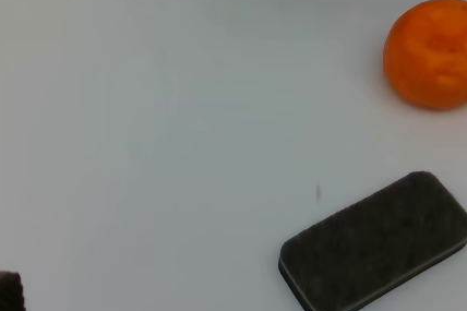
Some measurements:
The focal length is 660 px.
would moving the dark eraser left put more distance between it and the gripper? Write 1 for yes and 0 for no.
0

To bring the dark eraser over to the orange at x=443, y=52, does the robot need to move it down or up in the image?
up

In the camera image, which side of the orange at x=443, y=52 is the gripper on: left or right?
left

Assess: does a 0.7 metres forward motion of the gripper take the fingertips past the orange at x=443, y=52? Write 1 for yes and 0 for no.
1

